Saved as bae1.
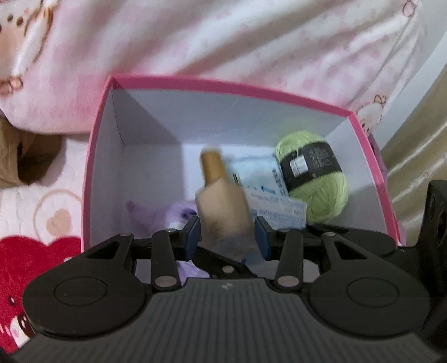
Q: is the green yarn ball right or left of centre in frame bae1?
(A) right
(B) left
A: A
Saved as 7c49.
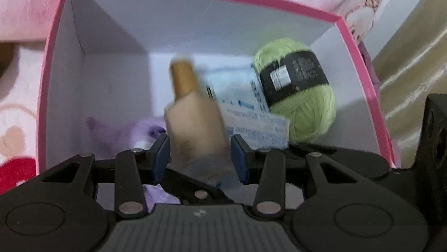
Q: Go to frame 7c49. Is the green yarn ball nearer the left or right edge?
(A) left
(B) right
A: B
